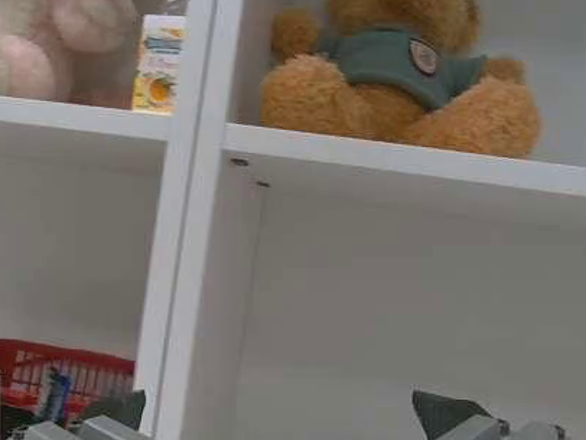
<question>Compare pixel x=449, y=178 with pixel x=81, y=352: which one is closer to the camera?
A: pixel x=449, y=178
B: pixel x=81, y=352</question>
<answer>A</answer>
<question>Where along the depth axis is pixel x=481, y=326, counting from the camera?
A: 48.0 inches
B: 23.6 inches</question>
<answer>B</answer>
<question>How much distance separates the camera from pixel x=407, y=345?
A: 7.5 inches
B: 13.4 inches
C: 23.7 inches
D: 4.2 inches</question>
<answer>C</answer>
